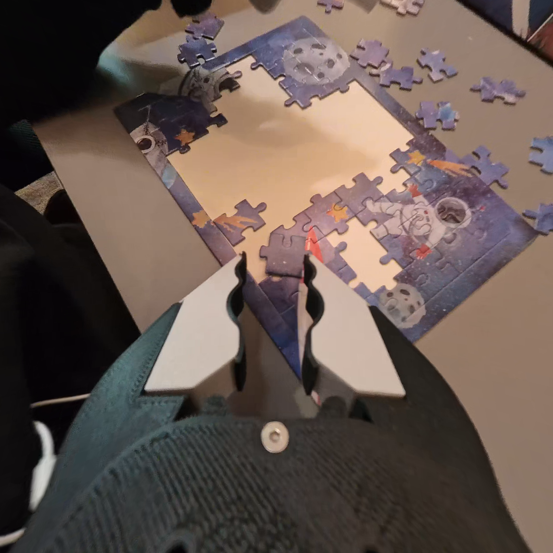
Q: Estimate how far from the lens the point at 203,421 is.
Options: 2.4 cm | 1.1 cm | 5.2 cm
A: 5.2 cm
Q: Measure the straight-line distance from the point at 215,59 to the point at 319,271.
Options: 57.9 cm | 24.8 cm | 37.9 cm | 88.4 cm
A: 24.8 cm
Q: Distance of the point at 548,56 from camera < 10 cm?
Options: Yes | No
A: No
